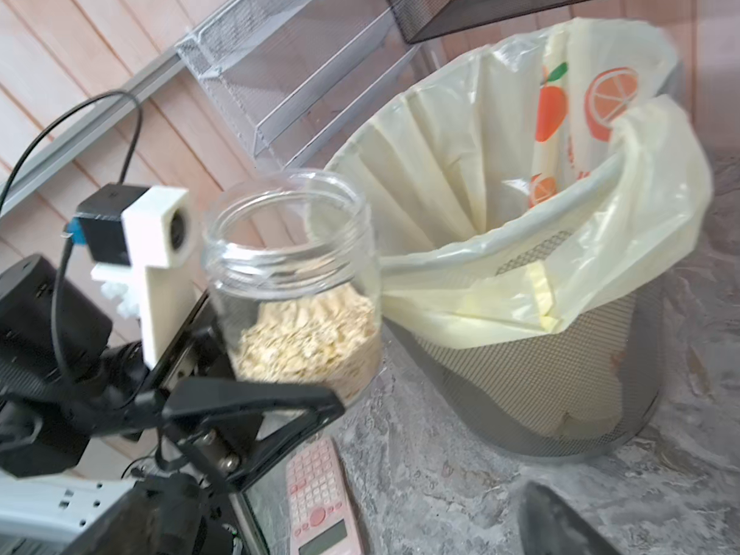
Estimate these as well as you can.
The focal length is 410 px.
Is the left half of the image free of the part of the bag seen at (x=500, y=175)?
yes
If the image were rotated by two quarter turns, would the bag seen at (x=500, y=175) sit on the left or right?
left
